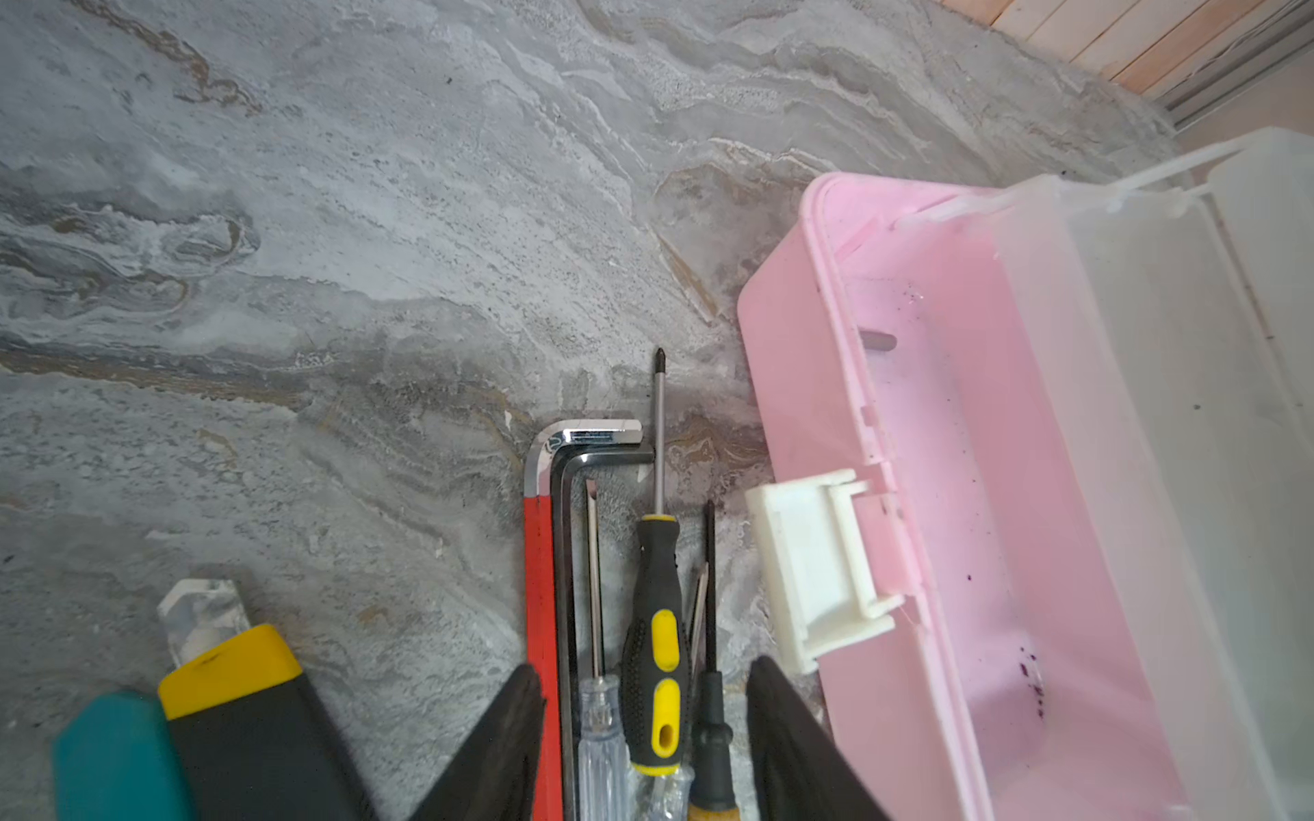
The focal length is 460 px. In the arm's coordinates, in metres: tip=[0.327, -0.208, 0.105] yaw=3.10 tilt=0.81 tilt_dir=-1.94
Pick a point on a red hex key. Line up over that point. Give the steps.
Red hex key: at (537, 569)
Going straight down, the gripper lands at: (564, 638)
Offset right in the image ≈ -0.012 m
Offset up in the image ≈ 0.024 m
Image right, in the arm's axes = (cos(yaw), sin(yaw)) = (cos(3.10), sin(3.10)) = (-0.999, 0.042)
Image up, in the arm's axes = (-sin(yaw), cos(yaw)) = (-0.042, -0.999)
Move = offset right × image right + offset up × image up = -0.012 × (-0.999, 0.042) + 0.024 × (-0.042, -0.999) = (0.011, -0.024) m
Target = tip + move = (0.327, -0.208) + (0.011, -0.024) = (0.338, -0.232) m
Distance to move = √(0.011² + (-0.024)²) = 0.026 m
Already lined up (within 0.02 m)? 0.026 ≥ 0.02, so no
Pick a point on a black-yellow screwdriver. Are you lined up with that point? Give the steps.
Black-yellow screwdriver: at (658, 604)
Going straight down, the gripper lands at: (564, 638)
Offset right in the image ≈ 0.034 m
Offset up in the image ≈ 0.010 m
Image right, in the arm's axes = (cos(yaw), sin(yaw)) = (cos(3.10), sin(3.10)) = (-0.999, 0.042)
Image up, in the arm's axes = (-sin(yaw), cos(yaw)) = (-0.042, -0.999)
Move = offset right × image right + offset up × image up = 0.034 × (-0.999, 0.042) + 0.010 × (-0.042, -0.999) = (-0.034, -0.009) m
Target = tip + move = (0.327, -0.208) + (-0.034, -0.009) = (0.293, -0.217) m
Distance to move = √((-0.034)² + (-0.009)²) = 0.035 m
Lined up (within 0.02 m)? 0.035 ≥ 0.02, so no
